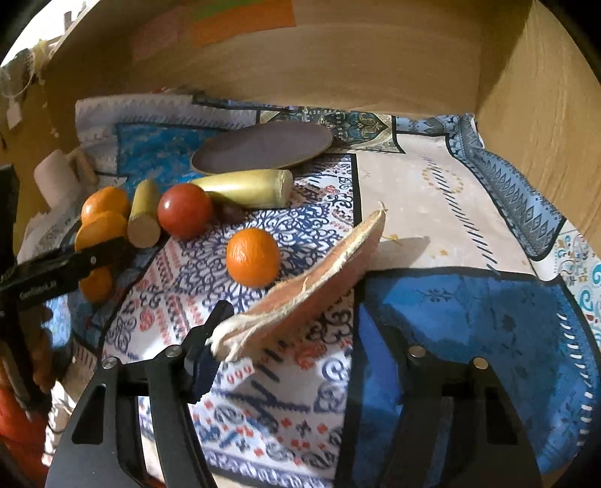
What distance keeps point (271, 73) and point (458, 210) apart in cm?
36.1

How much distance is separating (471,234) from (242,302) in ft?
0.60

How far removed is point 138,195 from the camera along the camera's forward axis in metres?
0.21

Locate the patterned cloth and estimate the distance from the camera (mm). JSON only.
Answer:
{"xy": [432, 195], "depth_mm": 201}

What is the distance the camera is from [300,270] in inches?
5.95

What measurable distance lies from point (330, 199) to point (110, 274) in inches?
8.15

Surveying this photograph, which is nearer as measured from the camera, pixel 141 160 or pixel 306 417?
pixel 306 417

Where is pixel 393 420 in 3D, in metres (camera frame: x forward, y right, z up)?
(0.073, 0.043, -0.074)

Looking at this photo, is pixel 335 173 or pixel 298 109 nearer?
pixel 335 173

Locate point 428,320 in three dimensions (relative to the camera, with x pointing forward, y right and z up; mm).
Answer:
(105, 72, -38)

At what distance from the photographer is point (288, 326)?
0.340 ft

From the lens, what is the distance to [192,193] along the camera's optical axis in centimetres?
17.0

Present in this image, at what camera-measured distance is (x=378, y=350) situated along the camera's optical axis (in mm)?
79

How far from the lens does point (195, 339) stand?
0.08 metres

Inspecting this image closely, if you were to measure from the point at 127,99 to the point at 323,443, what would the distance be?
46.1 centimetres

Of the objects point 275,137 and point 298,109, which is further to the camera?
point 298,109

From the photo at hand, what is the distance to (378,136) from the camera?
0.33m

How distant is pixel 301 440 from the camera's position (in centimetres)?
7.5
